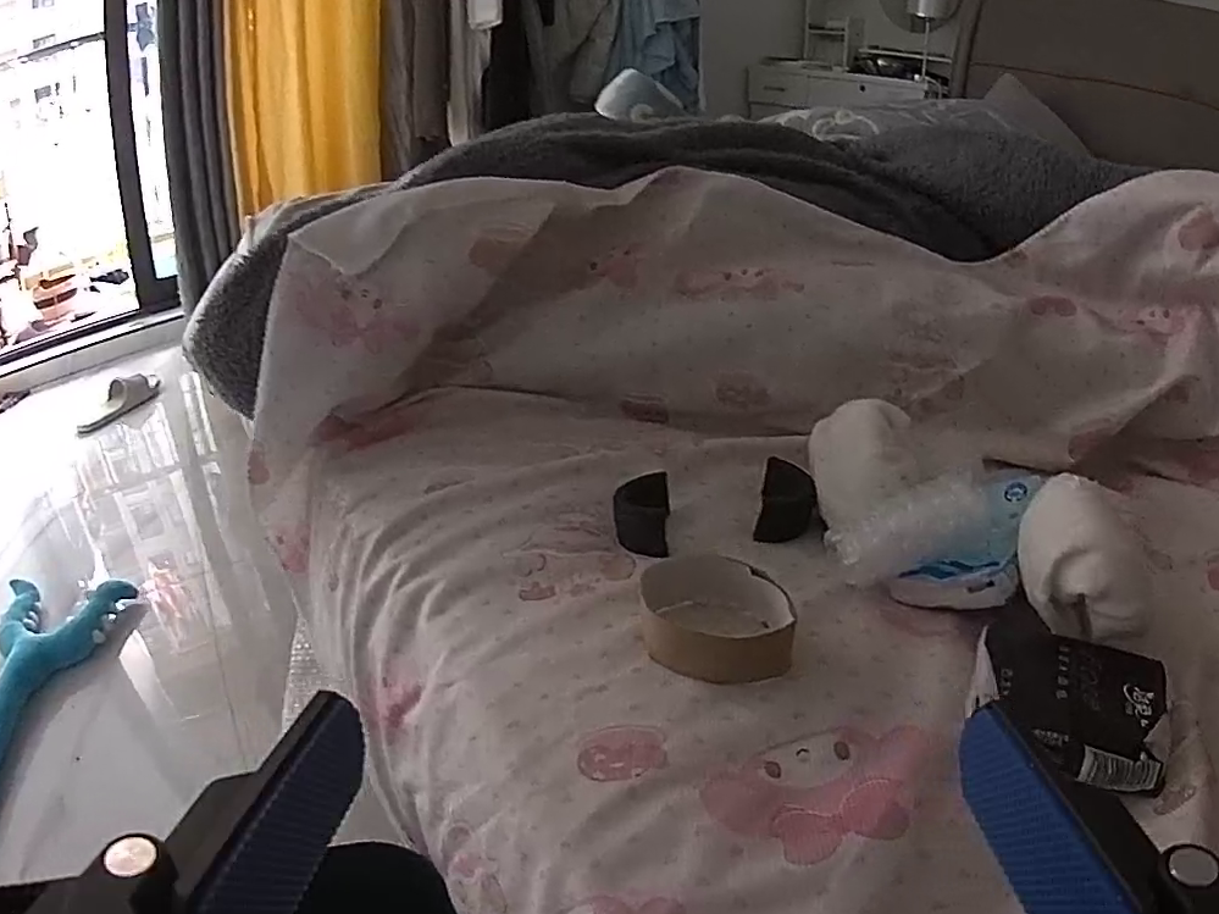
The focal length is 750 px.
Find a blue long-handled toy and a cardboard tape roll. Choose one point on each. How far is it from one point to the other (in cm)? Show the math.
Blue long-handled toy: pixel (42, 660), depth ≈ 73.9 cm
Cardboard tape roll: pixel (719, 624), depth ≈ 24.5 cm
Offset in the image plane ≈ 86.5 cm
Depth offset = 73.9 − 24.5 = 49.4 cm
Distance = √(offset in the image plane² + depth offset²) = √(86.5² + 49.4²) = 99.6 cm
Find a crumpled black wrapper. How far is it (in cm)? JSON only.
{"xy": [1091, 703], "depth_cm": 20.6}
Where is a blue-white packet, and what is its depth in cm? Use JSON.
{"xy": [969, 563], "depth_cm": 27.6}
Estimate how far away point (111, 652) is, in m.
0.815
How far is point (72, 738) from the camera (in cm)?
68.1
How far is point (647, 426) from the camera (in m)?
0.438
